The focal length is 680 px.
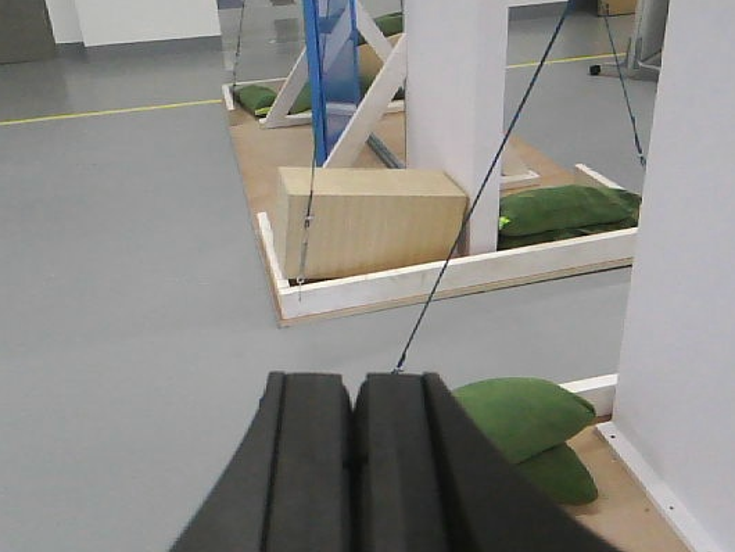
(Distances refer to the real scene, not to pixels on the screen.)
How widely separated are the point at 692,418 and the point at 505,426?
280 millimetres

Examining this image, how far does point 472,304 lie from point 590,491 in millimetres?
714

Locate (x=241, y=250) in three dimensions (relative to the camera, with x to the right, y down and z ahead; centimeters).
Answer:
(-39.1, -8.0, 212.8)

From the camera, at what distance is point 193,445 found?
4.547ft

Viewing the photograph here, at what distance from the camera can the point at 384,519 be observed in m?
0.092

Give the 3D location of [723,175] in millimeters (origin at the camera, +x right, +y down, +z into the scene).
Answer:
(473, -135, 924)

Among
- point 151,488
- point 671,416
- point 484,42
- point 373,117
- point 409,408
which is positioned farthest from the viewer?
point 373,117

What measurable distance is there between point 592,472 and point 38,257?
5.743ft

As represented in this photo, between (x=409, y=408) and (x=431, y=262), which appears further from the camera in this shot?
(x=431, y=262)

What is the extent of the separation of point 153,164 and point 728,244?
2414 millimetres

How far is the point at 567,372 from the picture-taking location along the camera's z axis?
60.58 inches

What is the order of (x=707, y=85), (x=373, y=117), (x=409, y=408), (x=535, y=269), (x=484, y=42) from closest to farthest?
(x=409, y=408) < (x=707, y=85) < (x=484, y=42) < (x=535, y=269) < (x=373, y=117)

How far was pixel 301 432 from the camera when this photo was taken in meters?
0.108

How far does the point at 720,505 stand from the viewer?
1051 millimetres

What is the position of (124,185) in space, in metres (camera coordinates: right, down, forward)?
(-0.957, -0.358, 2.673)

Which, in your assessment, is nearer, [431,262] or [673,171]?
[673,171]

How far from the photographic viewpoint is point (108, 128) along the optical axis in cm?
336.1

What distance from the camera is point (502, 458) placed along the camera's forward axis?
0.104m

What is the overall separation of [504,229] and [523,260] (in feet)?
0.317

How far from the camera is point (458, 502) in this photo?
0.091 meters

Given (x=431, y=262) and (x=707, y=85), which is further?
(x=431, y=262)

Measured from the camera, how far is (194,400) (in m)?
1.510

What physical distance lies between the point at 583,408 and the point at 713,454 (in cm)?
19.3
